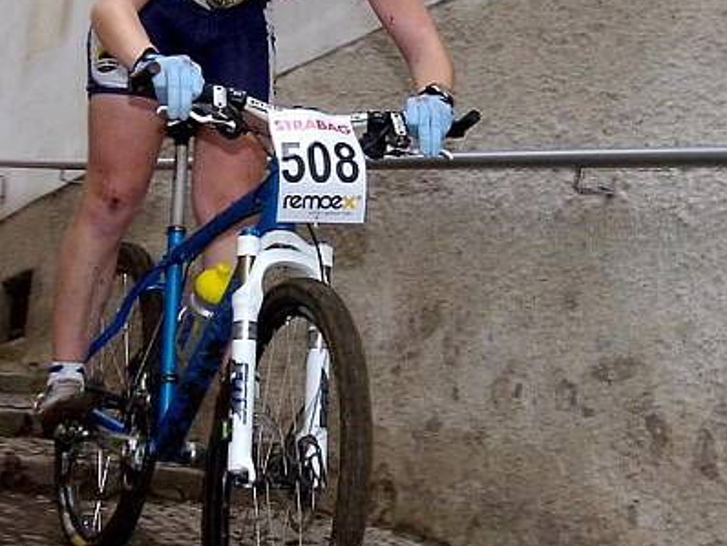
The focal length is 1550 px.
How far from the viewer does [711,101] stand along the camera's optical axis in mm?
3327

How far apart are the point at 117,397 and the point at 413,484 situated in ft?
3.04

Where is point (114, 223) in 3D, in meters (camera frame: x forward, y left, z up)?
(3.60, 0.58, 0.12)

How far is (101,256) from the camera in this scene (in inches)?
142

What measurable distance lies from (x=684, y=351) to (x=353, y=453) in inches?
40.9

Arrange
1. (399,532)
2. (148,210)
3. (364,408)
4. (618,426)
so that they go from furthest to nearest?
(148,210), (399,532), (618,426), (364,408)

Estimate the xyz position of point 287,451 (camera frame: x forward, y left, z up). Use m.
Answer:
(2.70, 0.13, -0.31)

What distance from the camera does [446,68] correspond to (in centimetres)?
320

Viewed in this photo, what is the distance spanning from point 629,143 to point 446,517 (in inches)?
41.4

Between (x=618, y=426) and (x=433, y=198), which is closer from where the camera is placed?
(x=618, y=426)

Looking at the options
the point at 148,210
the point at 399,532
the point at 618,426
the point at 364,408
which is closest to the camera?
the point at 364,408

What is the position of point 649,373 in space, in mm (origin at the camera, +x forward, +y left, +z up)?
(3318, -612, -215)

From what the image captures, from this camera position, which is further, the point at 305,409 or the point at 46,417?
the point at 46,417

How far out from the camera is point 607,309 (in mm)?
3470

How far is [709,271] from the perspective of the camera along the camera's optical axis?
320 cm

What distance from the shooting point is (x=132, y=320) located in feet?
11.6

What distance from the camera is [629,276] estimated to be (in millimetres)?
3420

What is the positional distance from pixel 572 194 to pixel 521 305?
309 mm

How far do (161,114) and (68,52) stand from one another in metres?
5.24

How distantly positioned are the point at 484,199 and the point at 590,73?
45 centimetres

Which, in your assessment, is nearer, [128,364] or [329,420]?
[329,420]

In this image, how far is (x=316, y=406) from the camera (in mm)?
2641

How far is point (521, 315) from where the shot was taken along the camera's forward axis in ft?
12.3
